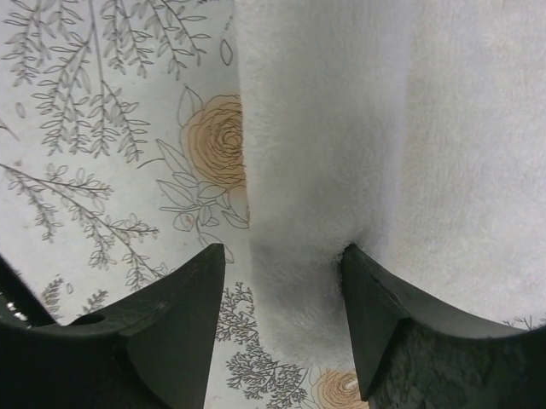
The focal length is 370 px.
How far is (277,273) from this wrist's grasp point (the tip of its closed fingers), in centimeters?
1.2

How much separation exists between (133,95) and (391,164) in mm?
105

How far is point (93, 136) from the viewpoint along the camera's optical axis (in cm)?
15.4

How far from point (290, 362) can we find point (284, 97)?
138 millimetres

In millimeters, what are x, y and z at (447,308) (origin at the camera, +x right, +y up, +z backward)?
(40, -24, -82)

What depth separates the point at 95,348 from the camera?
50 millimetres

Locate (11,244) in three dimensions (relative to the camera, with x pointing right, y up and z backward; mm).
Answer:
(-115, -18, -164)

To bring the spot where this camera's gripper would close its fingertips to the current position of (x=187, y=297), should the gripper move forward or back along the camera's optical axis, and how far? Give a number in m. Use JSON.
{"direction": "back", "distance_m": 0.055}

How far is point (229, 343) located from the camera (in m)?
0.187

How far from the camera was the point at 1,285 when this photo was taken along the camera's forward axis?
0.555ft

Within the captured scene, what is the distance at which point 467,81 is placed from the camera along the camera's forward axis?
13.6 centimetres

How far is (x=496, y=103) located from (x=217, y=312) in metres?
0.130

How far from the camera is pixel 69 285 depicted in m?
0.172

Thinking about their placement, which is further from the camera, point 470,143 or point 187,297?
point 470,143

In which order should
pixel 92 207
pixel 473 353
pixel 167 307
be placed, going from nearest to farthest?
pixel 473 353 < pixel 167 307 < pixel 92 207

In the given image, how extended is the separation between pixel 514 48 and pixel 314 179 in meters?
0.087

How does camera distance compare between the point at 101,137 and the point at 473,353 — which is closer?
the point at 473,353

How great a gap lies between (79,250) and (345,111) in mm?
130

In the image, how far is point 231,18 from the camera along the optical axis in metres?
0.144

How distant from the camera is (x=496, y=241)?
5.96 inches

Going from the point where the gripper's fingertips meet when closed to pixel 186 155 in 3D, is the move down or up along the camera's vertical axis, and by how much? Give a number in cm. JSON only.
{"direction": "up", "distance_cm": 4.0}

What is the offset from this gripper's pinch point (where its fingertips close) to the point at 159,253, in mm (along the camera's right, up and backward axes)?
(-55, -3, -21)

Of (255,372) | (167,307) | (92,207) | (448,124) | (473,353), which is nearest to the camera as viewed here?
(473,353)

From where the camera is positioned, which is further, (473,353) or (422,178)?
(422,178)

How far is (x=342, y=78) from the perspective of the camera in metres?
0.123

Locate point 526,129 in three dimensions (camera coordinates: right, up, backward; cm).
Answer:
(9.7, 2.9, -13.8)

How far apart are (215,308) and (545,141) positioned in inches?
5.49
